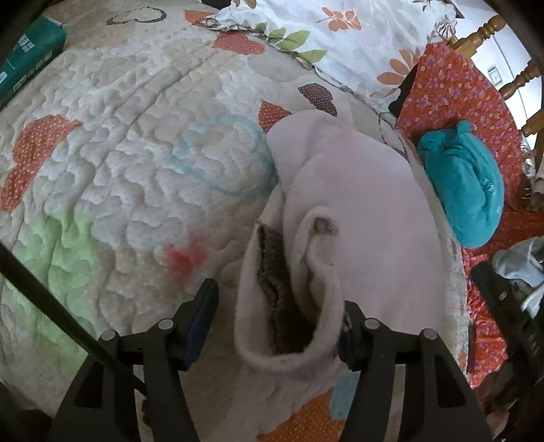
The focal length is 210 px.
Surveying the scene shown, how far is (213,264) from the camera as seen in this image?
130mm

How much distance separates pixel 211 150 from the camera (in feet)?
0.54

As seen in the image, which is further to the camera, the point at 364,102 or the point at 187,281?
the point at 364,102

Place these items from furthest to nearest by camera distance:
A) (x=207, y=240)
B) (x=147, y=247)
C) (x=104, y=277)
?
(x=207, y=240), (x=147, y=247), (x=104, y=277)

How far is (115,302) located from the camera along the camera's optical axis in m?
0.09

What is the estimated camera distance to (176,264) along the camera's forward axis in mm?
119

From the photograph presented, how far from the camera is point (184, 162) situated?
0.483 feet

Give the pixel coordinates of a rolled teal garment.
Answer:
(466, 187)

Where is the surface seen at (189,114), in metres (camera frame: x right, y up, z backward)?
(-0.074, 0.106, -0.164)

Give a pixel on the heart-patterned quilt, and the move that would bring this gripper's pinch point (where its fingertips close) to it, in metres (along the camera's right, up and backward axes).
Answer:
(129, 163), offset (-0.102, 0.082, 0.008)

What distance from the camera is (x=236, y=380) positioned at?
0.11 metres

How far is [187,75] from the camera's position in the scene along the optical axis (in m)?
0.17

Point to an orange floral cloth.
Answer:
(452,88)

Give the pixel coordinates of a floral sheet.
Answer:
(340, 30)

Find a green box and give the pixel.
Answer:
[27, 57]

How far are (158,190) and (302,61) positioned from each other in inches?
13.64

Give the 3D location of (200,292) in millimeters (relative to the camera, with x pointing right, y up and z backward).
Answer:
(-35, -33, -100)

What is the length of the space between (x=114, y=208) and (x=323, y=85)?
36.1cm

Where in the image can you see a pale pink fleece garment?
(357,211)

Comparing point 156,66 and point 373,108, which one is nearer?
point 156,66

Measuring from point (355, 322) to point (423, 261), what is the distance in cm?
15.0

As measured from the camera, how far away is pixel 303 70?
0.29 meters

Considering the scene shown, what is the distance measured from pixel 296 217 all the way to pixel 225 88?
0.593 feet
